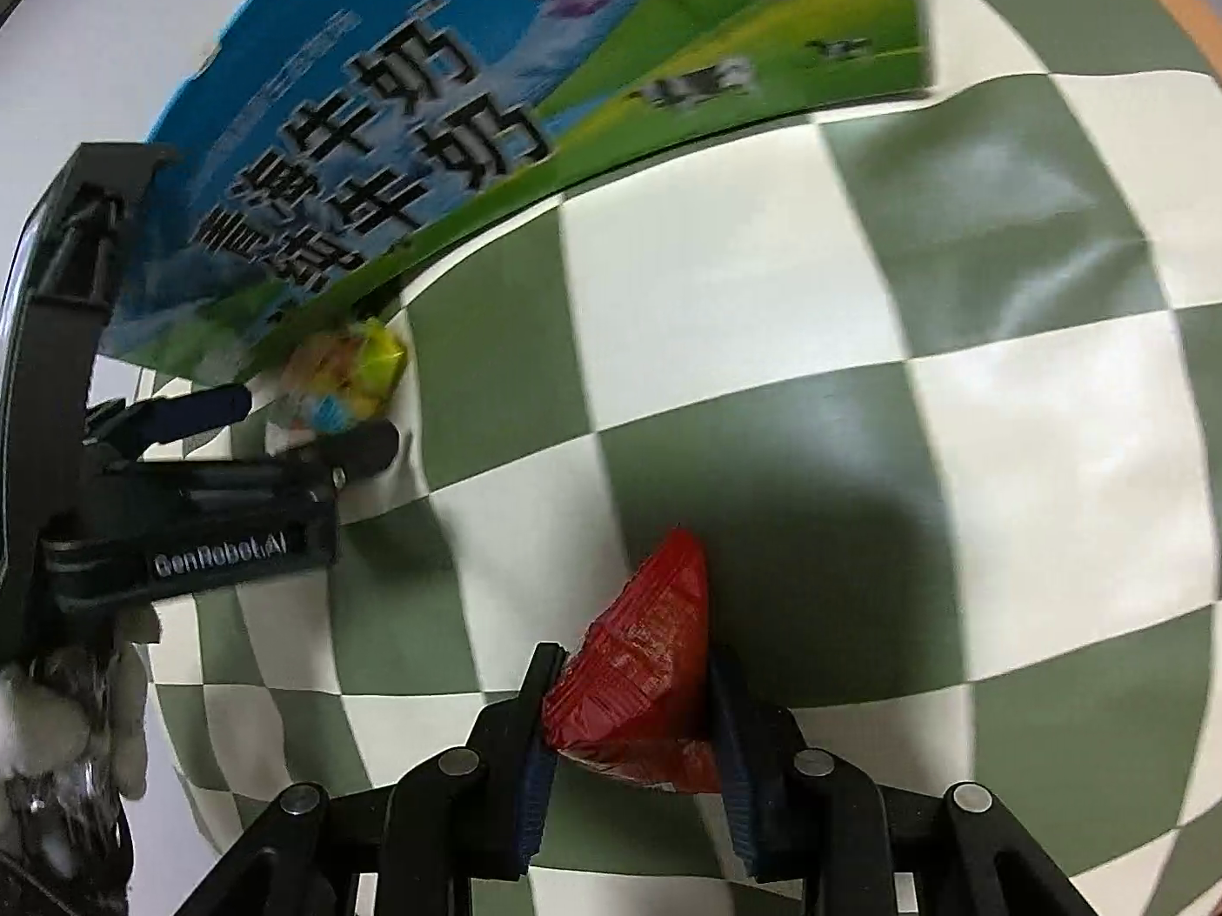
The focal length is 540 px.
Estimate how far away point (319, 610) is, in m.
0.21
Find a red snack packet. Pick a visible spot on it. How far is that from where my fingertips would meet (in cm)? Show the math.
Where the fingertips would meet: at (640, 673), depth: about 12.9 cm
Red snack packet: at (625, 711), depth: about 9.0 cm
Forward = object depth - fingertip depth = 9.0 - 12.9 = -3.9 cm
Right of the fingertips: about -0.3 cm
Down from the fingertips: about -0.4 cm
Distance = sqrt(forward^2 + right^2 + down^2) = sqrt((-3.9)^2 + (-0.3)^2 + (-0.4)^2) = 3.9 cm
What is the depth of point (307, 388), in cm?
17.4
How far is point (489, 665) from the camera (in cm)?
17.0
